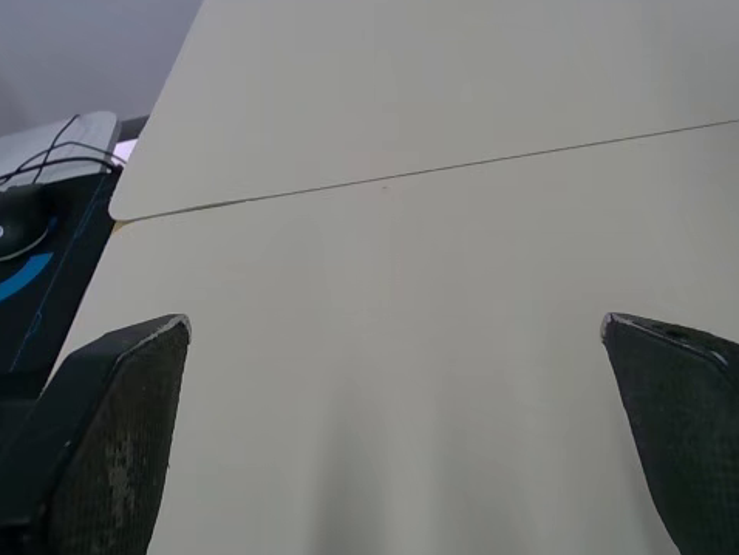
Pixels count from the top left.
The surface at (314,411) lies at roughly 17.5cm from the camera.
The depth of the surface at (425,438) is 16.2cm.
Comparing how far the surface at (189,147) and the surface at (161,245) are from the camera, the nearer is the surface at (161,245).
